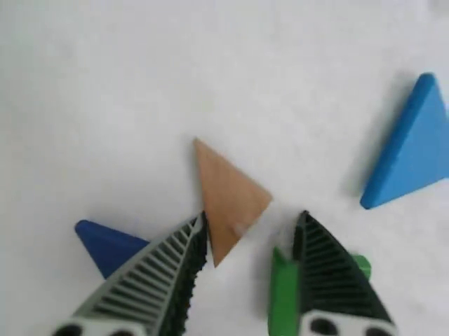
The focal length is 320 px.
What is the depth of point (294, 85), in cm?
11.3
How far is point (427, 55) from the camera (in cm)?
10.7
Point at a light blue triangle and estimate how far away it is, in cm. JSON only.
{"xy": [414, 150], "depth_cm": 10.9}
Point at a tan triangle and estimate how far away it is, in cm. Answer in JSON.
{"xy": [228, 199], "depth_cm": 12.3}
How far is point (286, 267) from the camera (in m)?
0.121
